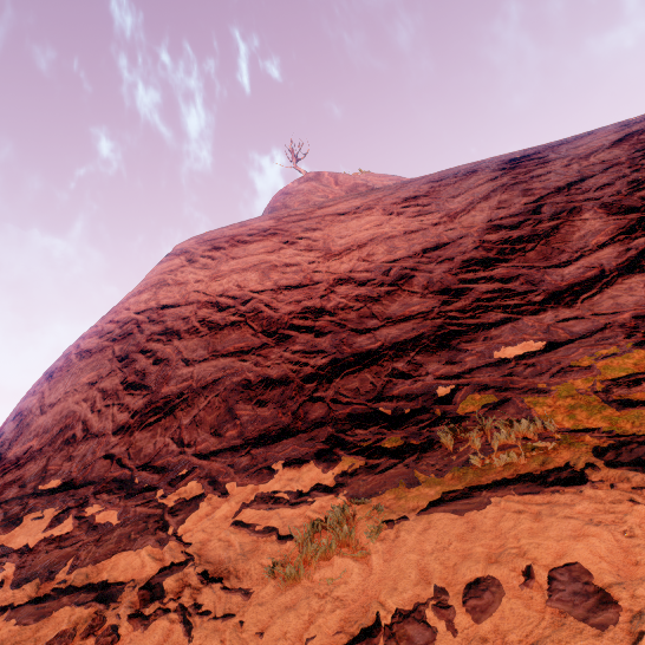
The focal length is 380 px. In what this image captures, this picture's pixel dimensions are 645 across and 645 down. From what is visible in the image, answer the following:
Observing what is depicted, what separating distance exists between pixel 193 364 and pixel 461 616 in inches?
221

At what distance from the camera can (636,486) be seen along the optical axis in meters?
1.97

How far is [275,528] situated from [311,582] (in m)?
0.77

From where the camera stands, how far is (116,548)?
10.8 feet

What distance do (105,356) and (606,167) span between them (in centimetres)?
1061

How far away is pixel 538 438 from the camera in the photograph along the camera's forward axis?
2717 millimetres

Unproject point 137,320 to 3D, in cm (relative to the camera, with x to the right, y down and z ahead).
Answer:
(-428, -6, 865)

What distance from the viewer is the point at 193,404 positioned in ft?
18.1

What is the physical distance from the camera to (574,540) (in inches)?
69.2

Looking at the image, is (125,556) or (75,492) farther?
(75,492)

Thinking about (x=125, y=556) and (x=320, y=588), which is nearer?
(x=320, y=588)

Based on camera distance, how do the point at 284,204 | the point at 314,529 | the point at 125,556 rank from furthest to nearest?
the point at 284,204 > the point at 125,556 > the point at 314,529

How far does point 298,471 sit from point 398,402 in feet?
4.14

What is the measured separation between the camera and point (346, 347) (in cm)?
562

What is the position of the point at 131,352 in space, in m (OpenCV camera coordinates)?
(-3.75, 0.57, 7.37)

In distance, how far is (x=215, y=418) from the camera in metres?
5.12

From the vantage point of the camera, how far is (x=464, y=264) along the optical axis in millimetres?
6682

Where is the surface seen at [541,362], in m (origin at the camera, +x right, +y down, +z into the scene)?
(2.11, 0.37, 3.73)

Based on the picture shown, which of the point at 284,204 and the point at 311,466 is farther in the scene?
the point at 284,204

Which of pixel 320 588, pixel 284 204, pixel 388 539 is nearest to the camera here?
pixel 320 588

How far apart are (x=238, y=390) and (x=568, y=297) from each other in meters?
4.50

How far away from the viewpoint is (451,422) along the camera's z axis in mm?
3412

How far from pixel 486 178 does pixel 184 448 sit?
30.2 feet
